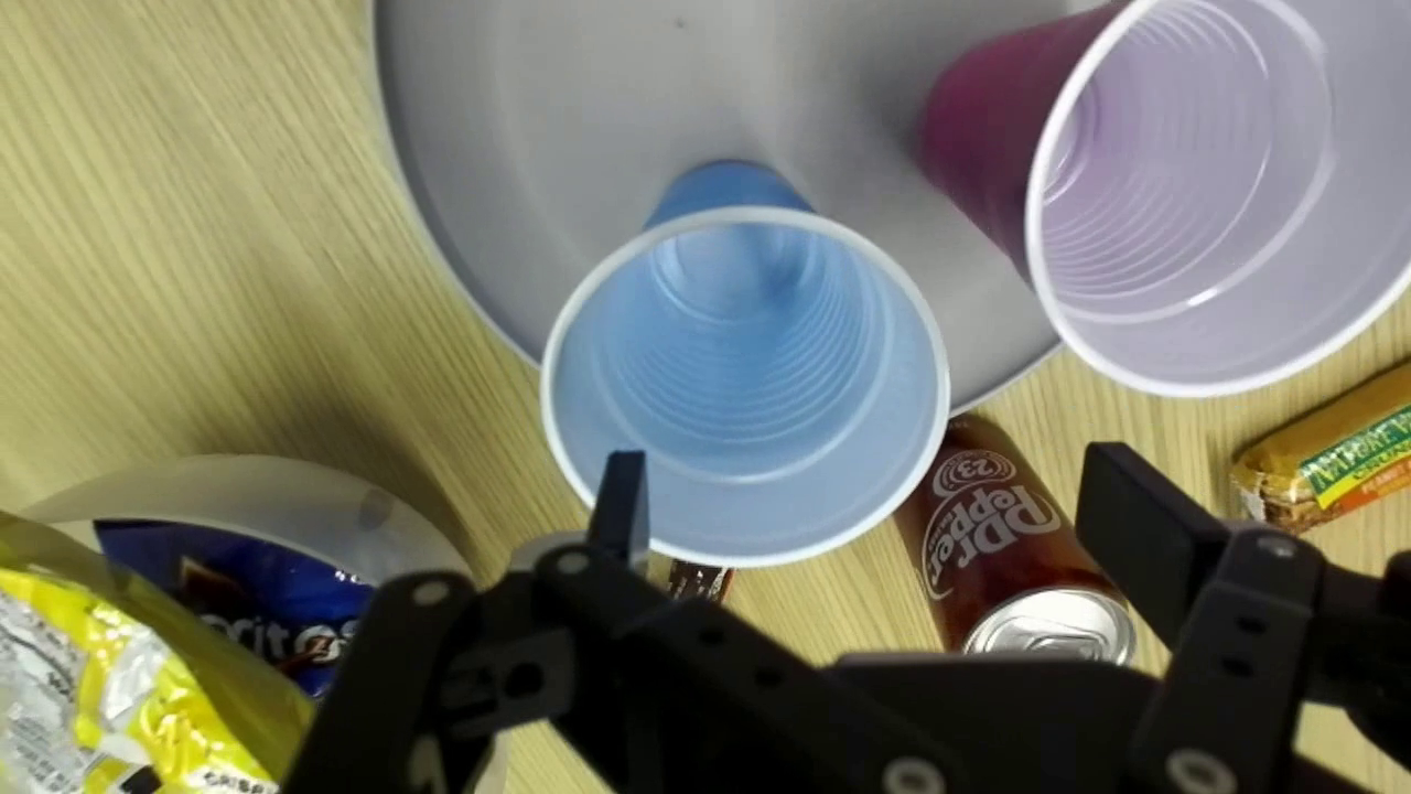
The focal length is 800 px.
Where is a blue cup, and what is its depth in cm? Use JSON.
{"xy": [749, 376], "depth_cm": 26.1}
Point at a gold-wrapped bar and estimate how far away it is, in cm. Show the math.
Position in the image: (1338, 459)
Opposite edges: (1313, 408), (1365, 505)
Span in pixels = √((1365 − 1313)² + (505 − 408)²) = 110 px
Physical span ≈ 4.4 cm
Depth = focal length × physical span / span in pixels = 800 × 4.4 / 110 = 32.0 cm
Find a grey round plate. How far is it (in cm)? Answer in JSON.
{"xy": [506, 143], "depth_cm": 26.8}
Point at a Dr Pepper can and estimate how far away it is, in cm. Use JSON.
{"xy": [992, 528], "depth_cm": 26.3}
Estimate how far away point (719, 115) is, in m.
0.266
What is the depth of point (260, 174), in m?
0.275
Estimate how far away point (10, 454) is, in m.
0.322
